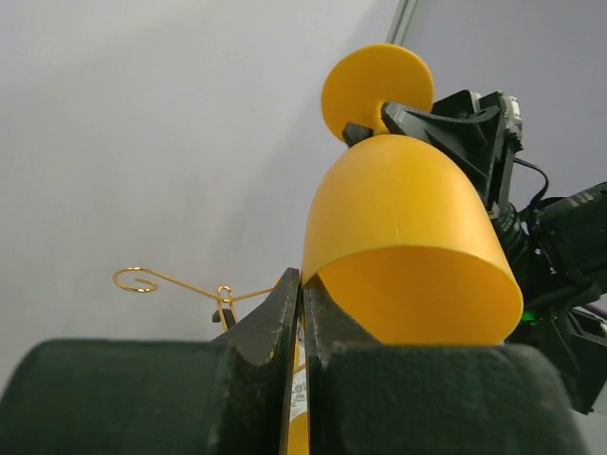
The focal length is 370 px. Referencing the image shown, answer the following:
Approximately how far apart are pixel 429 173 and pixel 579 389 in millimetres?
245

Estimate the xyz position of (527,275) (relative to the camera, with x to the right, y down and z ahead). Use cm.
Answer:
(17.2, 3.3, 28.2)

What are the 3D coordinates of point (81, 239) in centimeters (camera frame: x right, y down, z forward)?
(-27.1, 0.8, 44.1)

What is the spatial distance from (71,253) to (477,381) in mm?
504

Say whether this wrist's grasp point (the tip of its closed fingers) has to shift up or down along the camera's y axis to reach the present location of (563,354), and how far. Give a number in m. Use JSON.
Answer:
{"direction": "down", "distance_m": 0.069}

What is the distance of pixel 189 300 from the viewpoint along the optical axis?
63.6 centimetres

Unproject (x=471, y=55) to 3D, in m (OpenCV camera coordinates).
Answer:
(0.305, -0.326, 0.670)

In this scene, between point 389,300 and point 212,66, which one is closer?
point 389,300

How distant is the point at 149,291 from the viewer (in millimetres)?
535

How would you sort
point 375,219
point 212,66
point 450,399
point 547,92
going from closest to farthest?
point 450,399 → point 375,219 → point 212,66 → point 547,92

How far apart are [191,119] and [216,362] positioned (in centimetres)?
49.9

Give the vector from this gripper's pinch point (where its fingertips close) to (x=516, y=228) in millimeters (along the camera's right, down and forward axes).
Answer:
(157, -21, 116)

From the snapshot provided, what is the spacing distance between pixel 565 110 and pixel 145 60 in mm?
627

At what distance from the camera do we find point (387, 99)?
0.762 ft

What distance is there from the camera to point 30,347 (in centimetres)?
45.2

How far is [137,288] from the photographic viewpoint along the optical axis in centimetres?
53.8

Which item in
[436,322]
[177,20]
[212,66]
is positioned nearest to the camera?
[436,322]

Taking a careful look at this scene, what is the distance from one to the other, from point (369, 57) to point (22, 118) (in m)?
0.331

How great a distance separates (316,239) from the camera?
0.424ft

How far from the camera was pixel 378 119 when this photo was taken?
0.735 ft

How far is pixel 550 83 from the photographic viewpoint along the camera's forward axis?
59.9 centimetres

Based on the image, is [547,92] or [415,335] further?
[547,92]

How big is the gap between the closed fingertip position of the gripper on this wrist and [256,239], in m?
0.564

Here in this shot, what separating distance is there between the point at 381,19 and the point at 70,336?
75.3cm

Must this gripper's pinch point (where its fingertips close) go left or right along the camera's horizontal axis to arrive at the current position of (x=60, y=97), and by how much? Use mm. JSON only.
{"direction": "left", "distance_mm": 239}

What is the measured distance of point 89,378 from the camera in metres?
0.033
